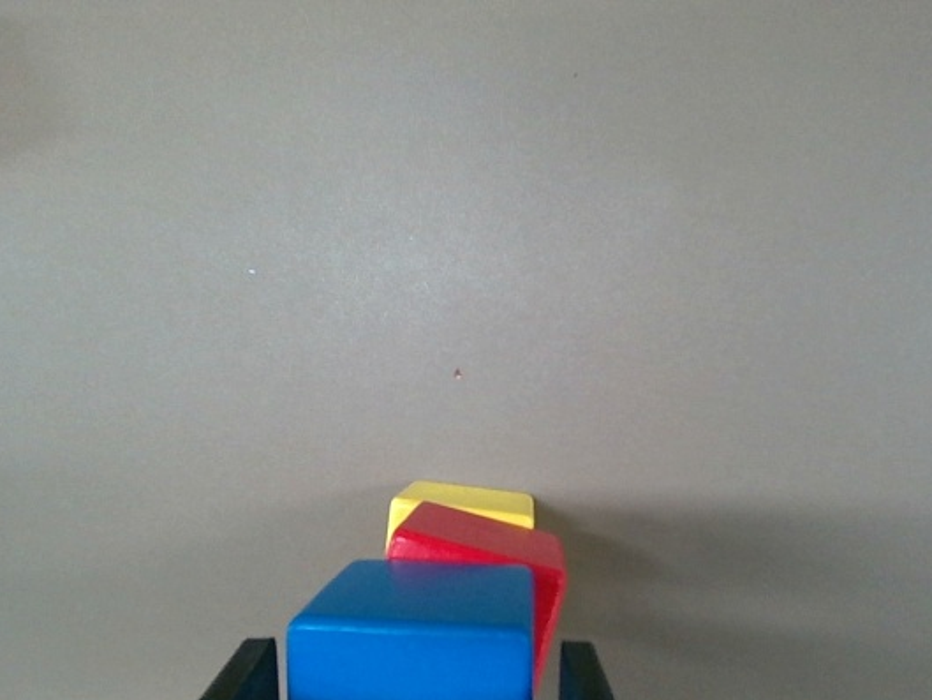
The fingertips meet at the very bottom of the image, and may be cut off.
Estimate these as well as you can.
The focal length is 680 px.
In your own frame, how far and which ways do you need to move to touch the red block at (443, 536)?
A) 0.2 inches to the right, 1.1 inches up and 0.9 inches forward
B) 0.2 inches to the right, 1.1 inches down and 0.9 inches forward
A) 0.2 inches to the right, 1.1 inches up and 0.9 inches forward
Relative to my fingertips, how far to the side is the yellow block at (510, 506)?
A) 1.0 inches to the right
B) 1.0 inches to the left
A) 1.0 inches to the right
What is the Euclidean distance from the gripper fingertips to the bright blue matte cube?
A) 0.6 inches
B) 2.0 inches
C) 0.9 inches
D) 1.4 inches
D) 1.4 inches
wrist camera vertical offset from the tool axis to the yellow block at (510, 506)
0.8 inches up.
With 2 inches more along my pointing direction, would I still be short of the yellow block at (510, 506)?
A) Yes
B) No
A) Yes
